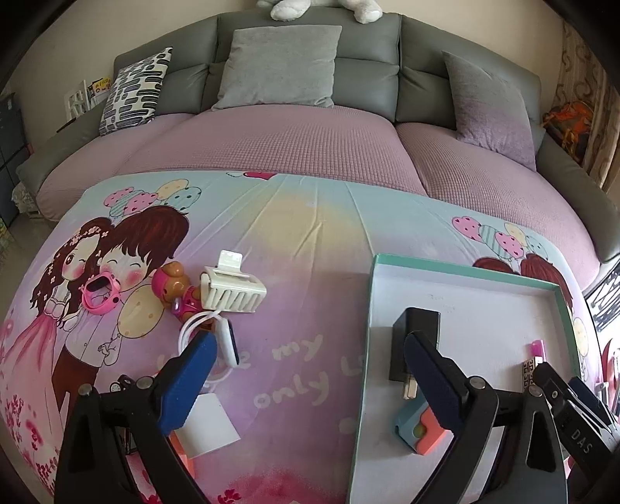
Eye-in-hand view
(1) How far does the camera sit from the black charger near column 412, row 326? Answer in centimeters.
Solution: 15.8 centimeters
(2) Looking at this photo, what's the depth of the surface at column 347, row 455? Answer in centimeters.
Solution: 13.7 centimeters
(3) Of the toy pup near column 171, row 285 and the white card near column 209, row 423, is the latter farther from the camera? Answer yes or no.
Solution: No
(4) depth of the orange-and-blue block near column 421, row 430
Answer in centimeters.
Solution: 12.8 centimeters
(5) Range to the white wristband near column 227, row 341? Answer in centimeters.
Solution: 16.1 centimeters
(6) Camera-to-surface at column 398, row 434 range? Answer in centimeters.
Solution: 14.3 centimeters
